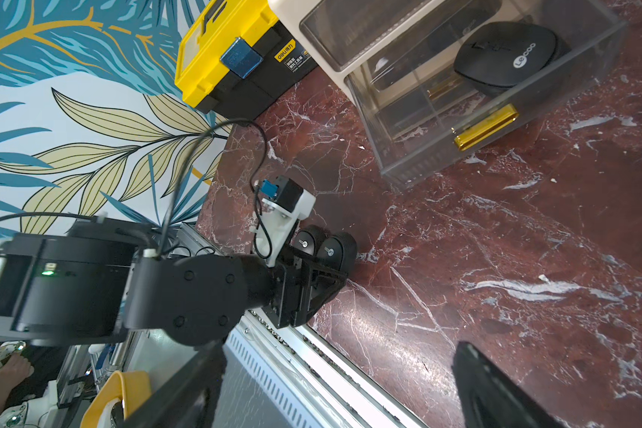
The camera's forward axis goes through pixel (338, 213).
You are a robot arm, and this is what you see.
Question: Could you work out the 3D offset from the gripper's fingertips to the black mouse? Three numbers please, in centimetres, along the camera axes: x right, y down, z forward.
Answer: (15.3, -18.3, 13.2)

Question: If the camera's axes are x right, y down, z forward, what are the coordinates of the drawer handle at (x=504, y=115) relative to the camera, in centimetres?
Answer: (13.7, -7.1, 20.5)

